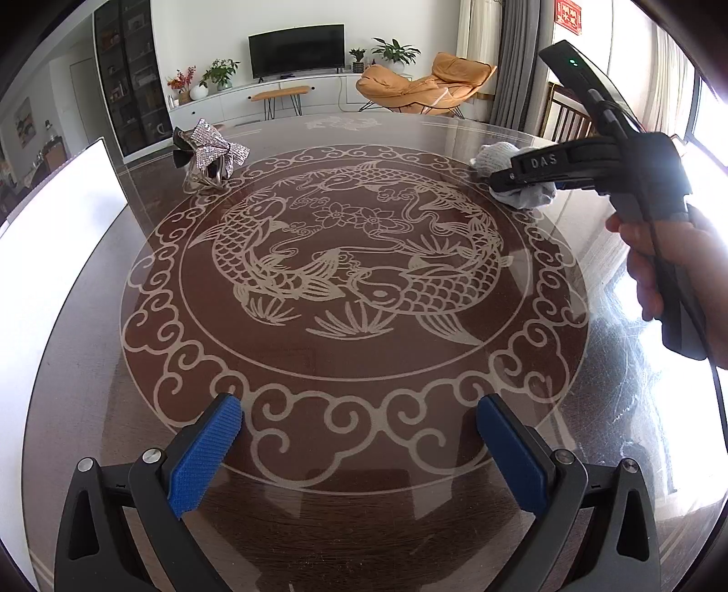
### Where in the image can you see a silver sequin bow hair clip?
x=214, y=150

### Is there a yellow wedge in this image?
nope

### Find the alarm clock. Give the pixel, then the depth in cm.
The camera can't see the alarm clock from here.

